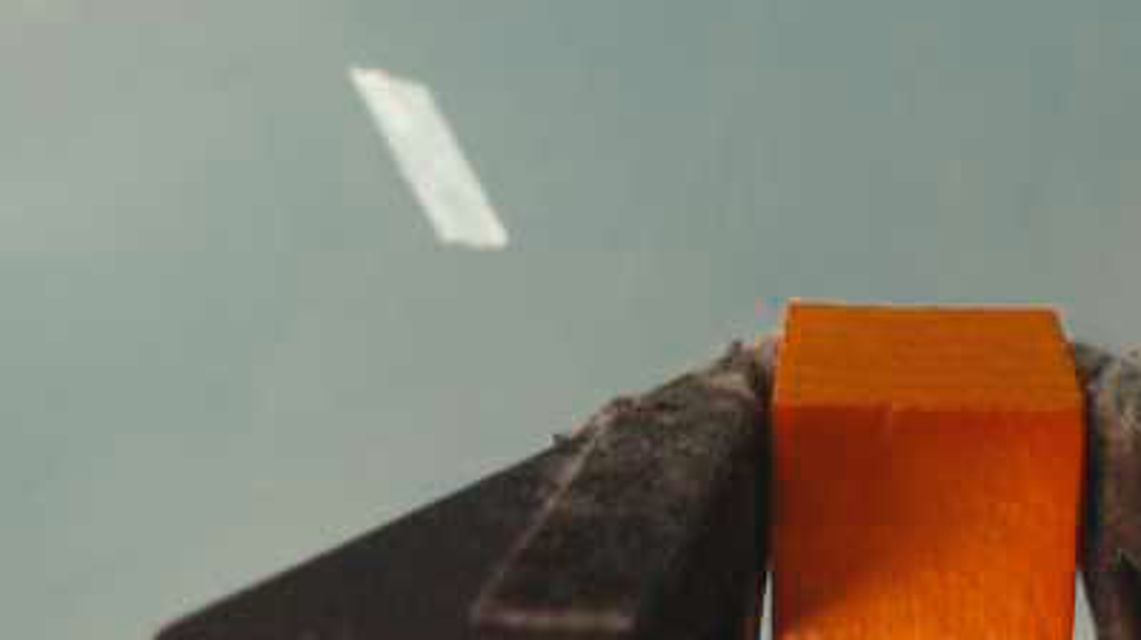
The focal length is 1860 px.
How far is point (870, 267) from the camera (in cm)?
32.0
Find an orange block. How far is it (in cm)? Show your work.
Position in the image: (925, 424)
Edges: (773, 493), (1079, 501)
Size in the image = sqrt((1079 - 773)^2 + (501 - 493)^2) = 306 px
Physical size: about 2.1 cm
Distance = focal length * physical size / size in the image = 1860 * 2.1 / 306 = 12.8 cm
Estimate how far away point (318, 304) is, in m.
0.324
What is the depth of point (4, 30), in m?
0.309
